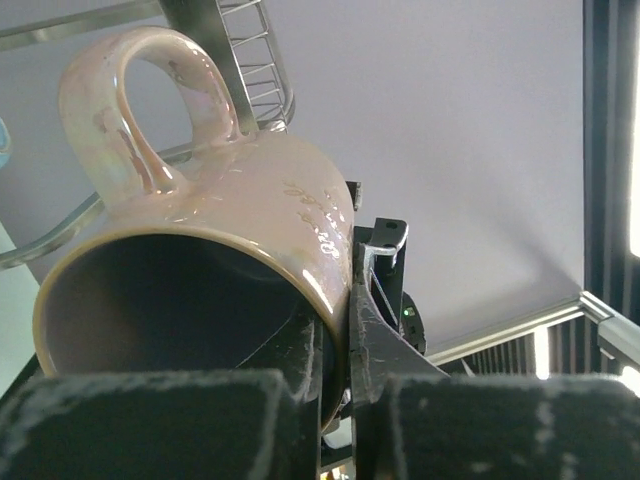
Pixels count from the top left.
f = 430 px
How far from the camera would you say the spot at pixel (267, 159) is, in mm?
144 mm from the camera.
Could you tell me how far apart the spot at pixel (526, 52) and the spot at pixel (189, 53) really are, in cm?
Looks like 72.0 cm.
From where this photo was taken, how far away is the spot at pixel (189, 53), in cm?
14.2 cm, roughly.
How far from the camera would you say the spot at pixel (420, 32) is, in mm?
Approximately 658 mm.
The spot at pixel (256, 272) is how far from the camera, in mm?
The camera is 188 mm from the spot at pixel (256, 272).
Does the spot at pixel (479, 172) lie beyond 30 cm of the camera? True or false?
True
